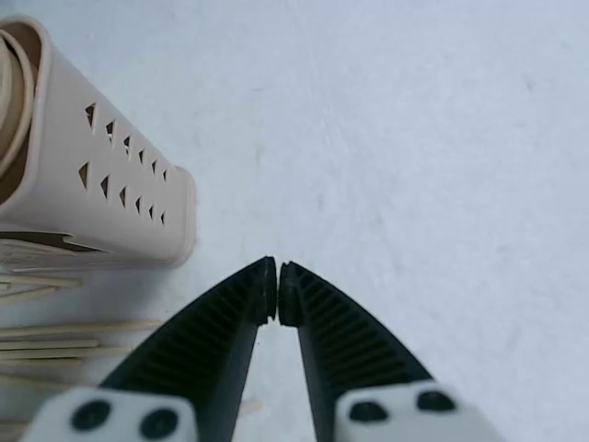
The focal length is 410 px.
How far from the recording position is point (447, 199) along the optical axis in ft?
0.925

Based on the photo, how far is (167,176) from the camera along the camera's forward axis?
269 millimetres

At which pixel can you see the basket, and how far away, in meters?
(119, 183), 0.205 meters

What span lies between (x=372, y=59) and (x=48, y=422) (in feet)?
0.990

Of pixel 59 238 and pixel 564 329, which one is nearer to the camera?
pixel 59 238

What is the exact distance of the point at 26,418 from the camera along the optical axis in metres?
0.278

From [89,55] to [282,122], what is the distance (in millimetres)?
176

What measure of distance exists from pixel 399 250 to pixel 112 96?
25.1 cm

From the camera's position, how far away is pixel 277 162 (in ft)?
0.987

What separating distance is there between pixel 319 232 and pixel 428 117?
0.113 meters

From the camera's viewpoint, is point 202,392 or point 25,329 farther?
point 25,329

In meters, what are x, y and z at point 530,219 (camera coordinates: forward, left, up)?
(0.274, -0.149, 0.001)

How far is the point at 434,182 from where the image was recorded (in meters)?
0.285

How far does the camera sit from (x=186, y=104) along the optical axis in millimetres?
320

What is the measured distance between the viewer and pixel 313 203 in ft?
0.954

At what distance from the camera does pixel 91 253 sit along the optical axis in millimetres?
234

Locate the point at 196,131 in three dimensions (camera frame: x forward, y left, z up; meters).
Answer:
(0.313, 0.081, 0.068)
